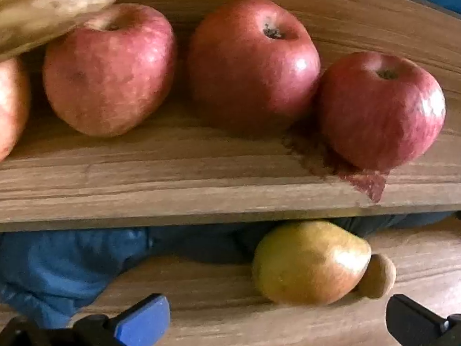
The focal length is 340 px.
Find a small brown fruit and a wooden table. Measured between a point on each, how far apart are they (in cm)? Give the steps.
Small brown fruit: pixel (378, 275), depth ≈ 20.4 cm
Wooden table: pixel (274, 337), depth ≈ 19.3 cm
Offset in the image plane ≈ 7.3 cm
Depth offset = 20.4 - 19.3 = 1.1 cm
Straight-line distance = sqrt(offset in the image plane^2 + depth offset^2) = sqrt(7.3^2 + 1.1^2) = 7.4 cm
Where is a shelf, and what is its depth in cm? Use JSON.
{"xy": [182, 172], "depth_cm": 15.3}
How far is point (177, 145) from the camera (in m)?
0.16
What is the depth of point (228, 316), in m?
0.19
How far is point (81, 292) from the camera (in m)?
0.16
